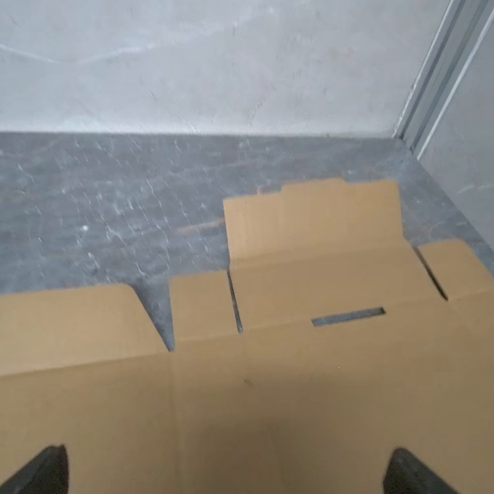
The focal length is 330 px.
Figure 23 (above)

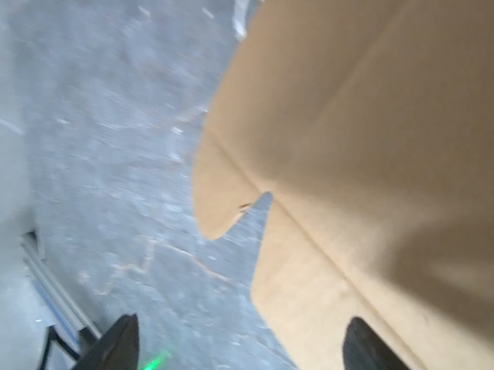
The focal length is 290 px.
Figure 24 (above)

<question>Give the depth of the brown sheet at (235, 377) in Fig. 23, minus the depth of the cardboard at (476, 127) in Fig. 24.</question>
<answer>12.0 centimetres</answer>
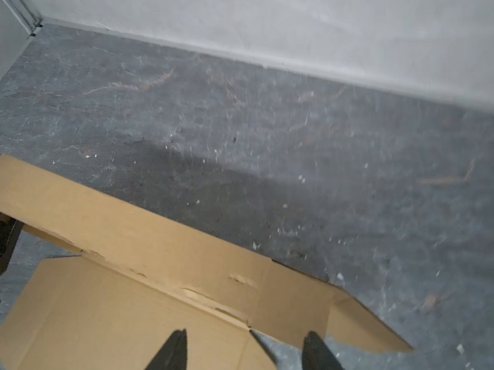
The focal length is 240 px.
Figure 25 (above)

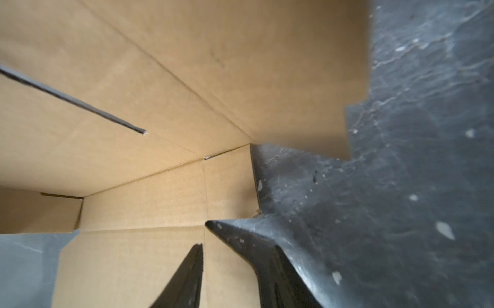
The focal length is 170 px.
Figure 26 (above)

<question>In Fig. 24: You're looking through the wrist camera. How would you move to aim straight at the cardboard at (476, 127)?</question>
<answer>7.2 centimetres right, 5.7 centimetres up</answer>
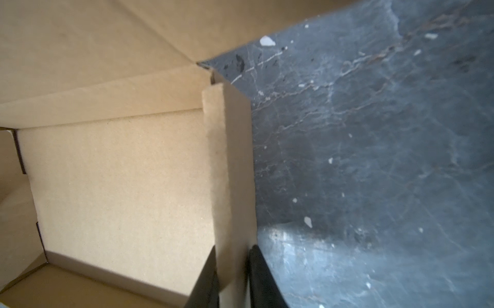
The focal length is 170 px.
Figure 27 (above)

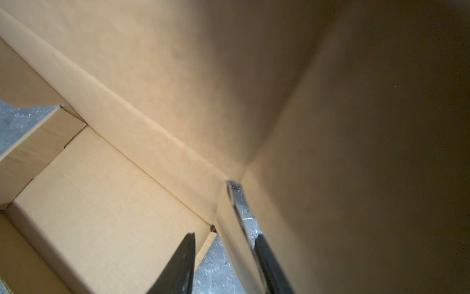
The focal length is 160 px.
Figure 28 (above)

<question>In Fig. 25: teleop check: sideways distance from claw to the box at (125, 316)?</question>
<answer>15.8 centimetres left</answer>
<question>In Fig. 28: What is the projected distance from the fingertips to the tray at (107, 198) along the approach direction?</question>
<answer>around 11.6 centimetres</answer>
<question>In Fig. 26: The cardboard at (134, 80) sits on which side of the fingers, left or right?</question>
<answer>left</answer>
